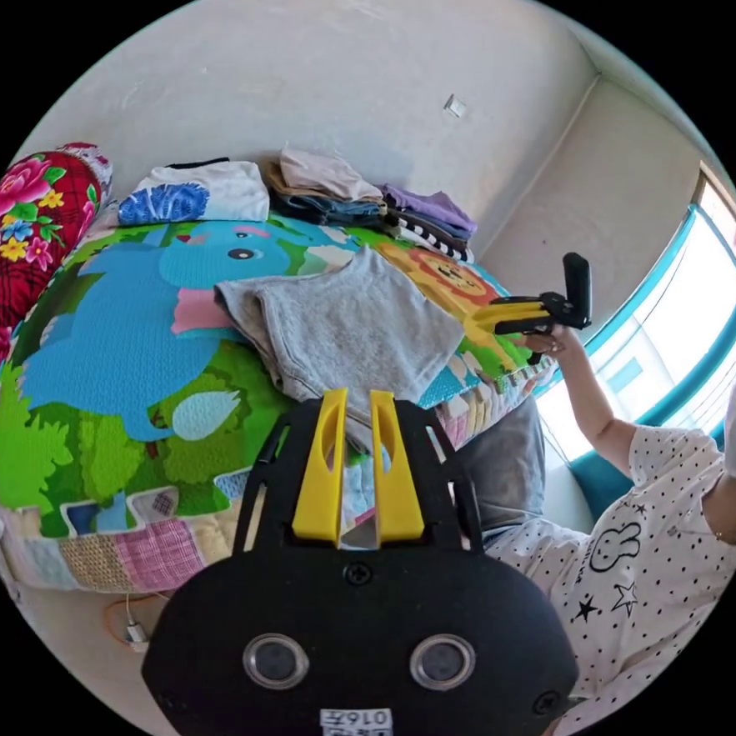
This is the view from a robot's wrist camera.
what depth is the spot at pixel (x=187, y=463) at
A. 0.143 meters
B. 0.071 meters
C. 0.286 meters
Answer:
A. 0.143 meters
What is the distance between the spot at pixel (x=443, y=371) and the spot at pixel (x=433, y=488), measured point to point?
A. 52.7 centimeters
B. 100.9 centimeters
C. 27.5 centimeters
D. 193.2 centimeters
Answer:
C. 27.5 centimeters
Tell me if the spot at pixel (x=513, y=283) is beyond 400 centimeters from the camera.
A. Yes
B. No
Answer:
B. No
